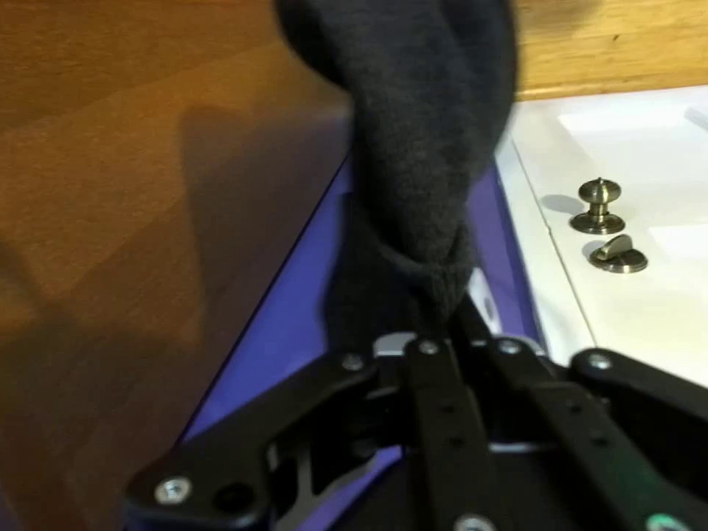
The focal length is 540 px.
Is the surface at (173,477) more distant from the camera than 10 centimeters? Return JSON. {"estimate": false}
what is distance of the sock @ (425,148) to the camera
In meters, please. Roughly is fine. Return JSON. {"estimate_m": 0.15}
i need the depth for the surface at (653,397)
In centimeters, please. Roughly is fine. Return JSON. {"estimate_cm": 11}
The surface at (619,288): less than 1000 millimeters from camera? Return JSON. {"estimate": true}
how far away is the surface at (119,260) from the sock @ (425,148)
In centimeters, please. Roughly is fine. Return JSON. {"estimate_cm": 27}
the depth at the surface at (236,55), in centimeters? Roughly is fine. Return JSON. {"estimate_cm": 57}
